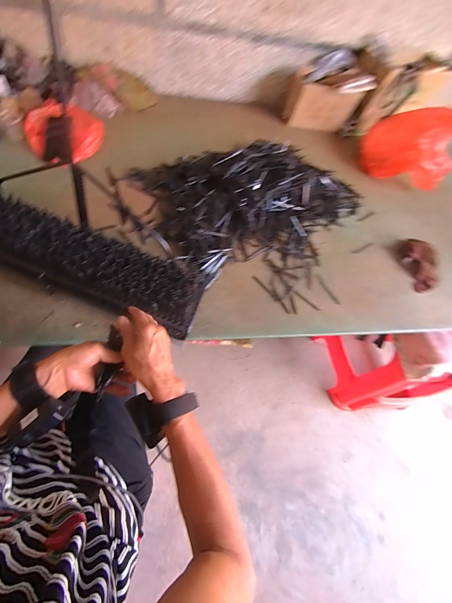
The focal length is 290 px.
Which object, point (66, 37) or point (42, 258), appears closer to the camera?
point (42, 258)

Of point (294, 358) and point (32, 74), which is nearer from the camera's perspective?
point (32, 74)

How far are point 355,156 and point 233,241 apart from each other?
0.752m

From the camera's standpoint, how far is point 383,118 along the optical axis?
1.203 metres

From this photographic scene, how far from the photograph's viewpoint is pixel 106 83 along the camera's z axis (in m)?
0.894

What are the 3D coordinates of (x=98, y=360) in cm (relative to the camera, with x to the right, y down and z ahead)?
(-18.8, 8.4, 38.9)

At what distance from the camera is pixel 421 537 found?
3.658 ft

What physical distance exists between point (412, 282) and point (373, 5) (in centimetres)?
98.8

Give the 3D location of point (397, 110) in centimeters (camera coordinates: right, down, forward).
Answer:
(63.3, -73.6, 120.6)

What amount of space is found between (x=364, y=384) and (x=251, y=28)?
4.370 ft

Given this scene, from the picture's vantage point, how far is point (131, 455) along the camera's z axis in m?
0.503

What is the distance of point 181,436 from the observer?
35.8cm

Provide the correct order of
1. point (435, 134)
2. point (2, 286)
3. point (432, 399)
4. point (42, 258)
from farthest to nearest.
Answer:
point (432, 399) > point (435, 134) > point (2, 286) > point (42, 258)

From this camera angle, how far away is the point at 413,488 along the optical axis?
1165mm

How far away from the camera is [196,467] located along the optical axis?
1.141ft

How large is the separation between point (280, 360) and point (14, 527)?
1.127 metres

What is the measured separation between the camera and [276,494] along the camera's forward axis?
3.352ft

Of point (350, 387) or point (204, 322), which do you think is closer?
point (204, 322)

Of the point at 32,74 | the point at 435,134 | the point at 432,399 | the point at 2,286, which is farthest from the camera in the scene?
the point at 432,399

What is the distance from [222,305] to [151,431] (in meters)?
0.369

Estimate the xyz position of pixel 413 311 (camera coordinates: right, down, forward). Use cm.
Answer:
(46.7, 2.3, 83.4)

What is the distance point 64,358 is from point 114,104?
95.0cm

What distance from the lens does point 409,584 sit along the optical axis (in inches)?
40.93
